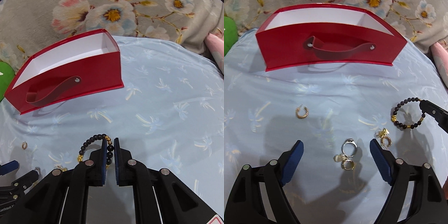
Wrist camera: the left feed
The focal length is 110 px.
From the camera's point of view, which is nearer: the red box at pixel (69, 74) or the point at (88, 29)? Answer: the red box at pixel (69, 74)
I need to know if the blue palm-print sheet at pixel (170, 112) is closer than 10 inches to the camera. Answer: yep
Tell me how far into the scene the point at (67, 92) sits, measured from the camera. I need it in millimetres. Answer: 234 millimetres
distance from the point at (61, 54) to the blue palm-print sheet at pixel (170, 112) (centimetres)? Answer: 43.4 centimetres
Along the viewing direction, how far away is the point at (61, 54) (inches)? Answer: 14.1 inches
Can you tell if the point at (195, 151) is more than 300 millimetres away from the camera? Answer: nope
